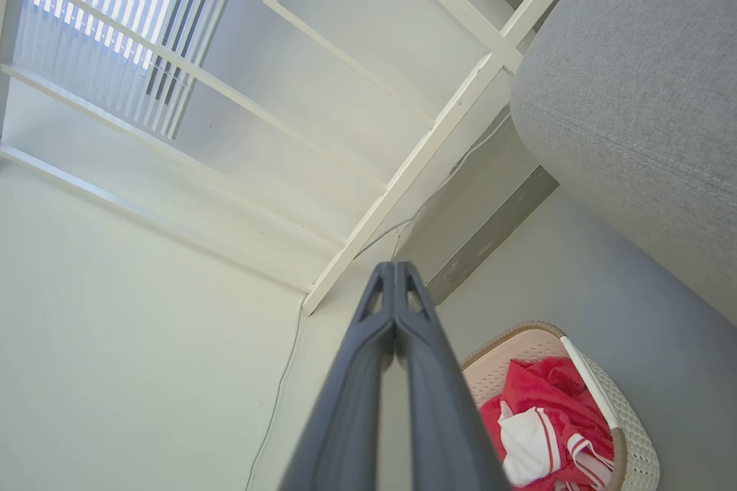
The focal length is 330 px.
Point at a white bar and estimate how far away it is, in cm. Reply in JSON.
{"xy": [488, 67], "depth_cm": 70.6}
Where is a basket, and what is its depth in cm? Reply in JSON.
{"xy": [533, 341], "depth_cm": 45.7}
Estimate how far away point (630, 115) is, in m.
0.230
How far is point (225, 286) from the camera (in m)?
0.946
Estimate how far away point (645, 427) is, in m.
0.388
